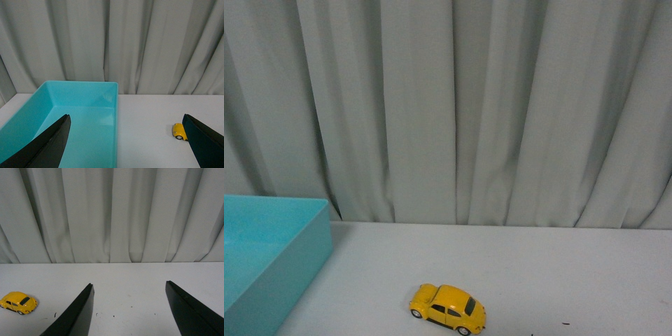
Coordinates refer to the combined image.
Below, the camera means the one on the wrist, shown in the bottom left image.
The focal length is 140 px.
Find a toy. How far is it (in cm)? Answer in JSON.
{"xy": [18, 302], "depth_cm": 35.6}
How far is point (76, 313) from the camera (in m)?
0.072
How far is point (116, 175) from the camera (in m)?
0.359
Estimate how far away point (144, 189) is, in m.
0.402
